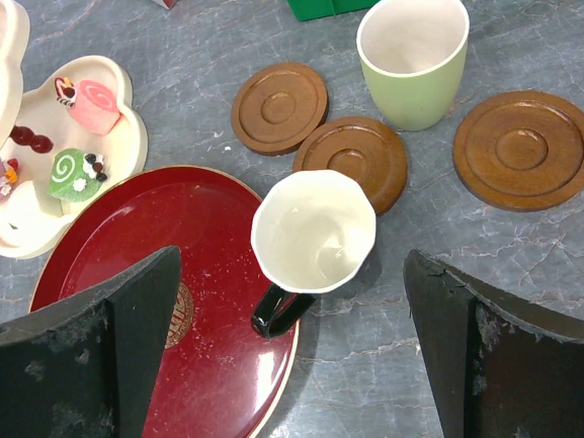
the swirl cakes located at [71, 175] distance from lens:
44.8 cm
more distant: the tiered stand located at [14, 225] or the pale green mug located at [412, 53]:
the tiered stand
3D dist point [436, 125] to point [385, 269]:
14.5 cm
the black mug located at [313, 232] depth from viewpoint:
26.9 cm
